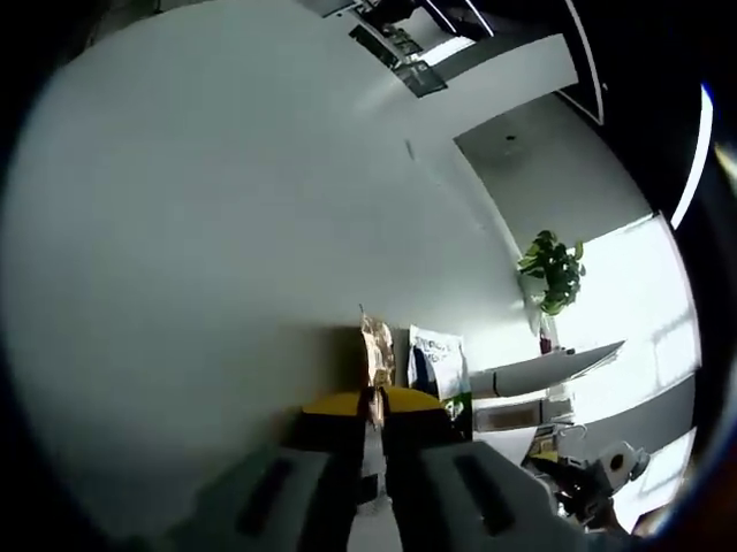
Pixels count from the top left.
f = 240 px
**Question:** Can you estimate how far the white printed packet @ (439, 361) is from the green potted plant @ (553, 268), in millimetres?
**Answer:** 914 millimetres

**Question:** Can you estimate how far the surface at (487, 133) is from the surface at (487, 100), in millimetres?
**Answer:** 812 millimetres

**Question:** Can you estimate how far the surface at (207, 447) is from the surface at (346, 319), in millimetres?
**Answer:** 107 millimetres

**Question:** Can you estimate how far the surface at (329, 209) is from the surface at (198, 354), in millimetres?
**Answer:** 125 millimetres

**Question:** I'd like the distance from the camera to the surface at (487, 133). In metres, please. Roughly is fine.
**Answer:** 2.72 metres

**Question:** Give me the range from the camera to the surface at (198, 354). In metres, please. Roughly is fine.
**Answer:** 0.08 metres

